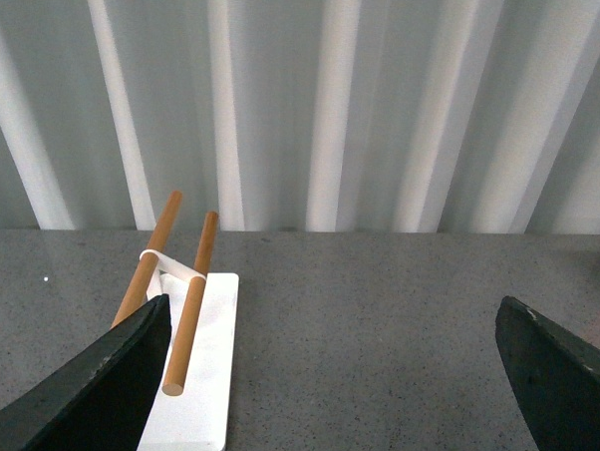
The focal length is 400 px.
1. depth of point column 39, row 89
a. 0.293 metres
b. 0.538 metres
b.
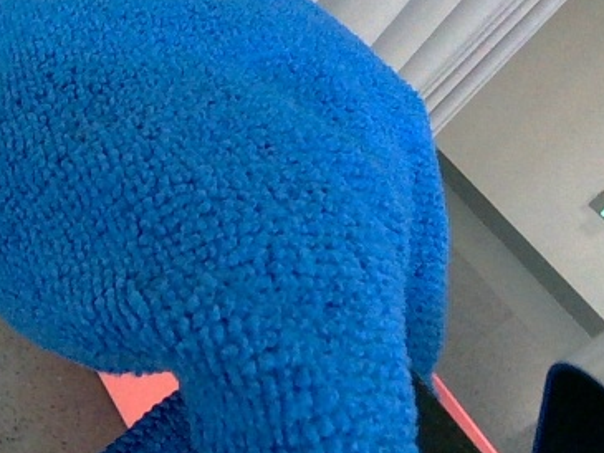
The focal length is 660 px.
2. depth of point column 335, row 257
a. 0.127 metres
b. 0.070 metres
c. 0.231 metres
b.
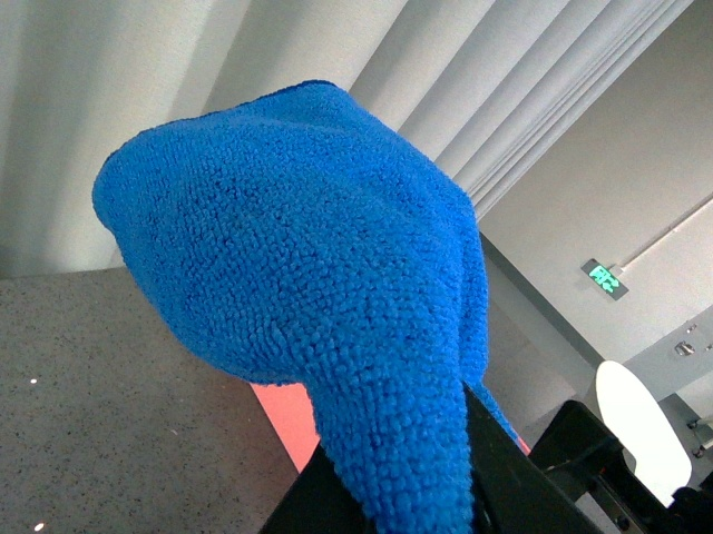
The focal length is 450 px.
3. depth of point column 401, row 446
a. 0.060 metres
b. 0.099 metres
a.
